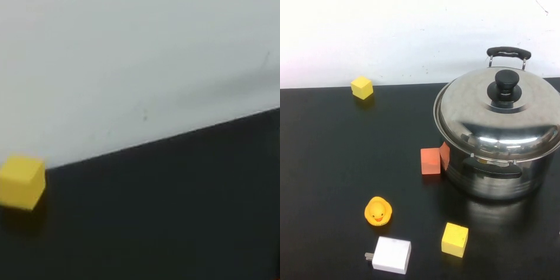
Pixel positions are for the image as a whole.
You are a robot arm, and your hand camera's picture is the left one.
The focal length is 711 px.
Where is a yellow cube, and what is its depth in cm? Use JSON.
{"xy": [19, 183], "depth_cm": 66.7}
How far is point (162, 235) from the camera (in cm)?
65.1
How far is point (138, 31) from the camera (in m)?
0.700
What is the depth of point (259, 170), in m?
0.725
